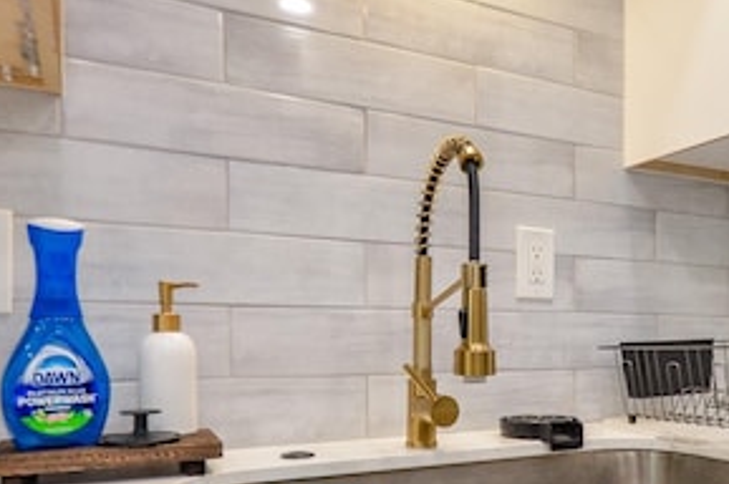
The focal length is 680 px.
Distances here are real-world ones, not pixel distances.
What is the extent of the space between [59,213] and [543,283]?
0.76m

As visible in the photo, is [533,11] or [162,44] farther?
[533,11]

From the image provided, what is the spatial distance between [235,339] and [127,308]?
0.48 feet

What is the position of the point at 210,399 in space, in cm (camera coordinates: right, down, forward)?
(-21, 23, 98)

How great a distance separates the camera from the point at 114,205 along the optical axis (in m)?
0.97

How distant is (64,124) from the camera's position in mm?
965

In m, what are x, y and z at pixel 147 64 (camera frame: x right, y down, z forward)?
(-0.28, -0.23, 1.01)

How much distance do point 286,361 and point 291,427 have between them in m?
0.10

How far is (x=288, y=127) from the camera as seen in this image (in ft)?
3.51

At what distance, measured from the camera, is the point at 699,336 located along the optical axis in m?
1.34

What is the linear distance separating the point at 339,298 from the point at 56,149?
0.42 meters

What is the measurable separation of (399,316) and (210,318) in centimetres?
29

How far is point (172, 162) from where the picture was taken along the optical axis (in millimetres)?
1006

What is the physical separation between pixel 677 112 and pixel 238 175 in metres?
0.78

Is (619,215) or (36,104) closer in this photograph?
(36,104)

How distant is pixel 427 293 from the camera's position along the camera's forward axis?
101cm

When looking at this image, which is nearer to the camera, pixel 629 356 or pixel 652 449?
pixel 652 449

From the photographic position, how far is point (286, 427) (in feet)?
3.30

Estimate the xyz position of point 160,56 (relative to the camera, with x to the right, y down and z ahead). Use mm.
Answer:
(-266, -243, 1019)

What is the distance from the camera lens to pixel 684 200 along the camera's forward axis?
1368 millimetres

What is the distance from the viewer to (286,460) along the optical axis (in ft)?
2.90
